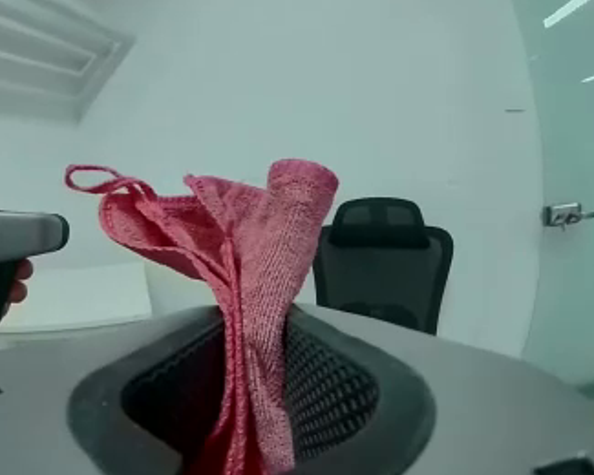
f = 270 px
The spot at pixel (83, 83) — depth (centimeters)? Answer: 128.2 centimeters, roughly.
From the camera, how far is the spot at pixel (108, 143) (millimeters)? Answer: Its depth is about 1331 millimeters.
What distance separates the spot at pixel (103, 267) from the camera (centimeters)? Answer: That's 129.5 centimeters.
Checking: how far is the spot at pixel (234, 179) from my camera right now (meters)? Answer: The camera is 1.217 meters from the spot at pixel (234, 179).
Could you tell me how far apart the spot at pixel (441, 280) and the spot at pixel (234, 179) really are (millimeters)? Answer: roughly 938 millimeters
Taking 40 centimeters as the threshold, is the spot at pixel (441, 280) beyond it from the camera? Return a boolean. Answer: True
